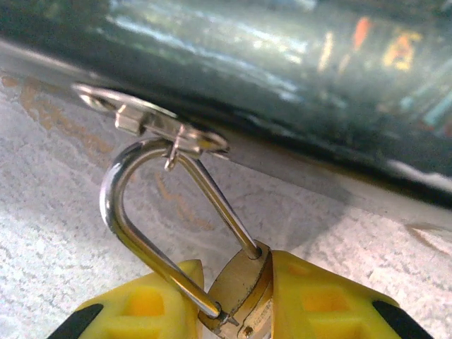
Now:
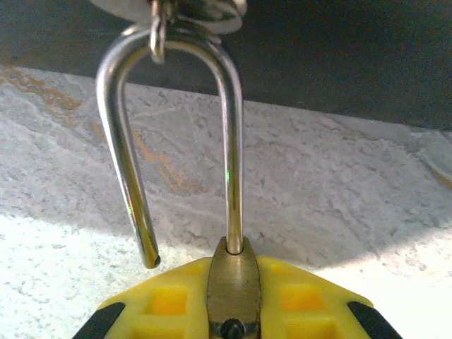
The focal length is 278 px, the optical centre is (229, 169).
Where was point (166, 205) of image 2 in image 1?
[179, 239]
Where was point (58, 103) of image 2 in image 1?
[94, 147]
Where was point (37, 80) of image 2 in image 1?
[78, 127]
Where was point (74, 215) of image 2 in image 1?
[100, 241]
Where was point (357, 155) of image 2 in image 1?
[341, 206]
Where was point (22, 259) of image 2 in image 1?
[55, 276]
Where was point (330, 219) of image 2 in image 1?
[316, 260]
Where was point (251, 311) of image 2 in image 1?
on the gripper
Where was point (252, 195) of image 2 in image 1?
[251, 235]
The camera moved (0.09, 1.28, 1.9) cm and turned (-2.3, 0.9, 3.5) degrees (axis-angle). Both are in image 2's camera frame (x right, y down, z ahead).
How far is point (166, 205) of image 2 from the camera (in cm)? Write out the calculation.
Same point in image 1: (179, 239)
Lens distortion: small
With the camera's turn undone = (179, 239) rotated by (2.3, -0.9, -3.5) degrees = (179, 230)
Parallax in y = 230 - 205 = 25 px
Pixels from centre = 230 - 169 = 61 px
Depth = (focal length · move down - pixels from centre · move ahead) / parallax = (278 · 1.28 - 61 · 1.9) / 25 = (355.84 - 115.9) / 25 = 239.94 / 25 = 9.6 cm
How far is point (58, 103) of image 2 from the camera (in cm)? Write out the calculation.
Same point in image 1: (94, 147)
Lens distortion: small
With the camera's turn undone = (94, 147) rotated by (2.3, -0.9, -3.5) degrees = (87, 144)
Parallax in y = 144 - 103 = 41 px
Pixels from centre = 144 - 169 = -25 px
Depth = (focal length · move down - pixels from centre · move ahead) / parallax = (278 · 1.28 - (-25) · 1.9) / 41 = (355.84 - (-47.5)) / 41 = 403.34 / 41 = 9.8 cm
